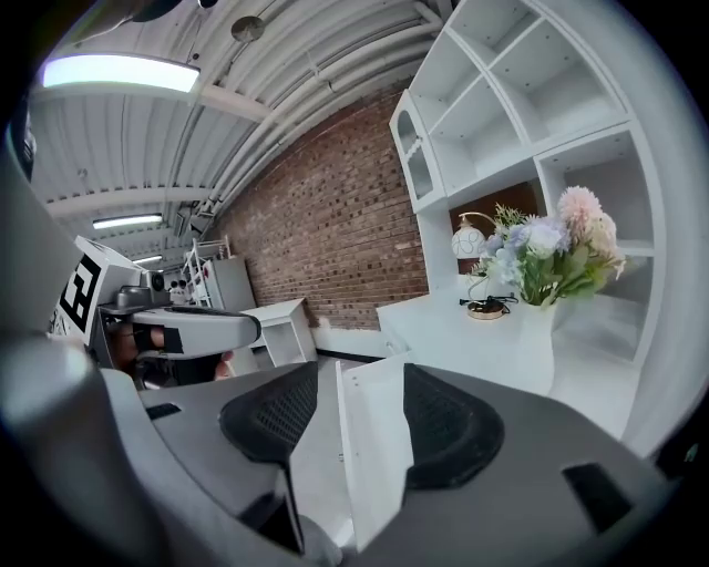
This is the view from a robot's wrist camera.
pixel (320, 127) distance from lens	4 feet.
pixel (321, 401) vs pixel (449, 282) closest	Pixel (449, 282).
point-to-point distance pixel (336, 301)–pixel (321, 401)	3 feet.
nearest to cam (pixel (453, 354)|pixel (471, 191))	Pixel (453, 354).
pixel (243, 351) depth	5 feet.
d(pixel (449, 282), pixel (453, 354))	2 feet.
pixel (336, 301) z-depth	6 feet.
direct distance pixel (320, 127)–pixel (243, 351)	8 feet.
